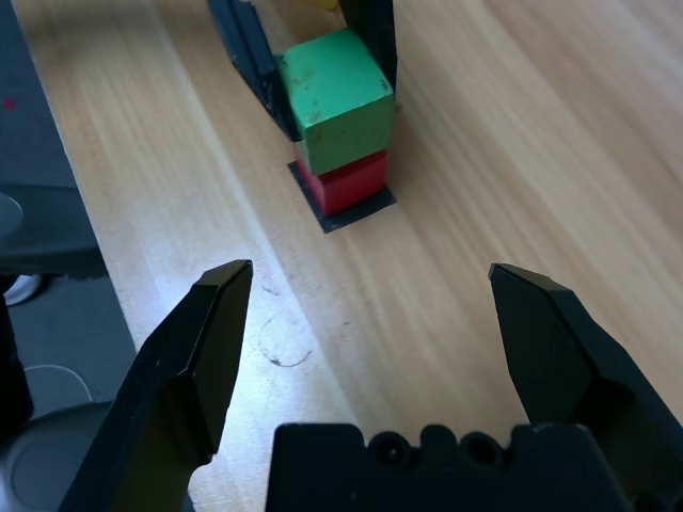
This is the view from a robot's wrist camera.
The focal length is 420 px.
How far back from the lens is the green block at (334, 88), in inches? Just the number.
6.8
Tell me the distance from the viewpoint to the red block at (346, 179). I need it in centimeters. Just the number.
22.3
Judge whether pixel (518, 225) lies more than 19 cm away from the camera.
yes
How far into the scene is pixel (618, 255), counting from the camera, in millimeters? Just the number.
244
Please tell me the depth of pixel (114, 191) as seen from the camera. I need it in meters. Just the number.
0.257
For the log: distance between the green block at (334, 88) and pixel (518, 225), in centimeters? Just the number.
14.3
